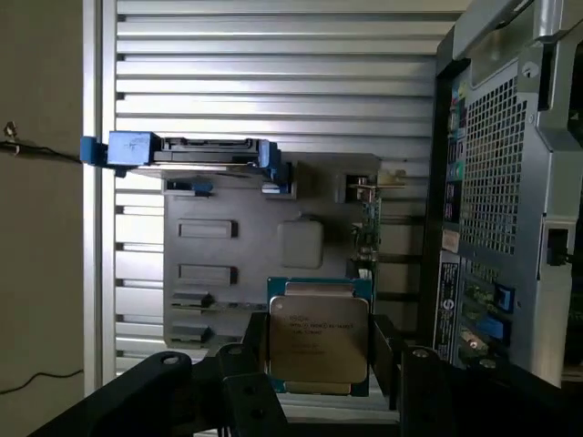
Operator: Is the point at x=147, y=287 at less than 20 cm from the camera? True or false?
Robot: False.
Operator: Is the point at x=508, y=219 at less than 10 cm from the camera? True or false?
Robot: False.
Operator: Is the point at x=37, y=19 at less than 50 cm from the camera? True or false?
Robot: False.
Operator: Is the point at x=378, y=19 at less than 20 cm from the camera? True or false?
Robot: False.
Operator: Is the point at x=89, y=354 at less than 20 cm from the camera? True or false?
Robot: False.
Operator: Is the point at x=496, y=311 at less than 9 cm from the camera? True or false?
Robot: False.
